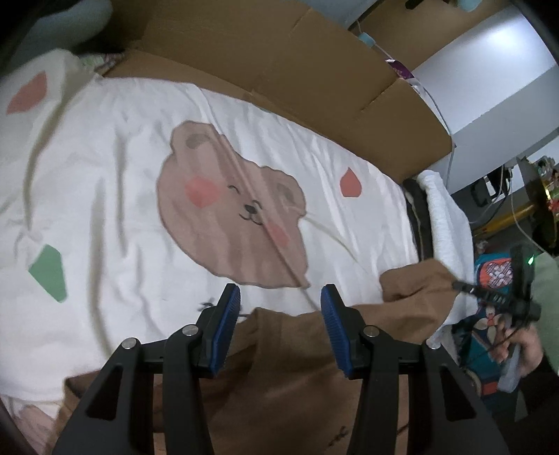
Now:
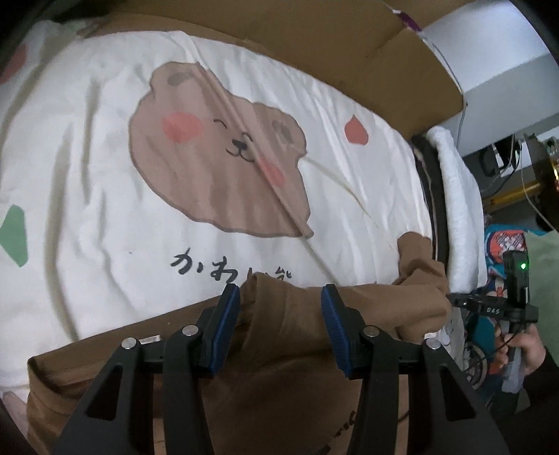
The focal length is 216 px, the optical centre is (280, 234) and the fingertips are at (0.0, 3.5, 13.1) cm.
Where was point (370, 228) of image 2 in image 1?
[360, 274]
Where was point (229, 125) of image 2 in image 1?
[241, 190]
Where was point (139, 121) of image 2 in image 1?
[164, 184]
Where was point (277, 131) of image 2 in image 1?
[281, 194]
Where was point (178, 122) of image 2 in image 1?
[198, 187]
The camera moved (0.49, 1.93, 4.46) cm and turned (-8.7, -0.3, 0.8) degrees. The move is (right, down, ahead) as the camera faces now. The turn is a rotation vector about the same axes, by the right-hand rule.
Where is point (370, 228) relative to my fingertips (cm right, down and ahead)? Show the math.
Match in image 1: (360, 274)
Lens distortion: too large to triangulate
Depth by eye: about 26.0 cm
Right of the camera: about 11.6 cm
Down from the camera: about -0.7 cm
From the fingertips = (right, down, depth) - fingertips = (11.6, -0.7, 26.0) - (0.0, 3.5, 13.1) = (11.6, -4.2, 12.9) cm
Between the fingers? no
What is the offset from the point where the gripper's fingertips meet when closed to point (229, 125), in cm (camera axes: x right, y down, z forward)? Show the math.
Match in image 1: (241, 190)
Lens distortion: too large to triangulate
Depth by eye: about 18.2 cm
Right of the camera: about -4.9 cm
Down from the camera: about -10.4 cm
From the fingertips = (right, down, depth) - fingertips = (-4.9, -10.4, 18.2) - (0.0, 3.5, 13.1) = (-4.9, -13.9, 5.1) cm
Between the fingers? no
